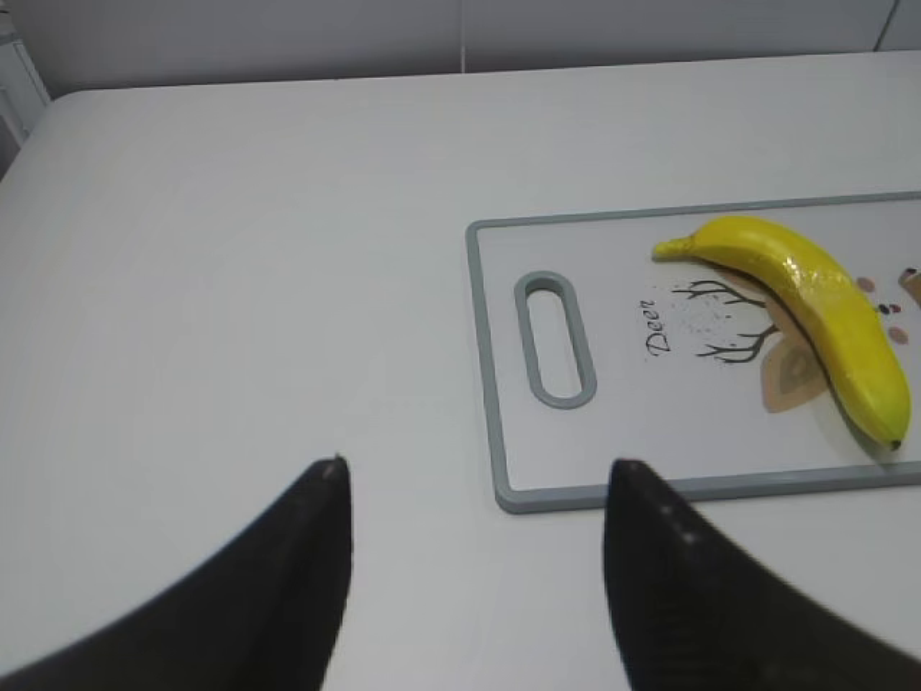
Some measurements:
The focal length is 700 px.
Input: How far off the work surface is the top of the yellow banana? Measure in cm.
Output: 3.8 centimeters.
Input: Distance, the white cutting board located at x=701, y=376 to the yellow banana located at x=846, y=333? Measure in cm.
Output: 8.1 centimeters.
